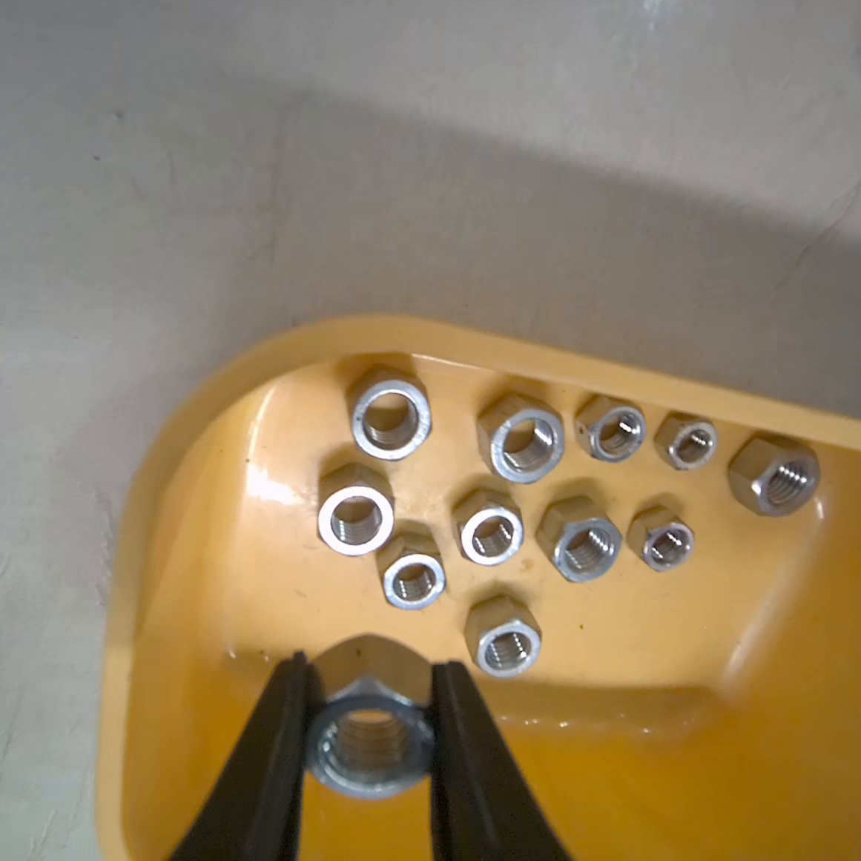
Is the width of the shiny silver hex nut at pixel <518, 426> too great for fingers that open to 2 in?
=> No
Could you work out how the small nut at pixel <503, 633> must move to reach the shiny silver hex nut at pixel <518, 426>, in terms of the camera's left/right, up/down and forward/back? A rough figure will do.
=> 0 in right / 3 in up / 0 in back
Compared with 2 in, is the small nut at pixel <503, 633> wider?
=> No
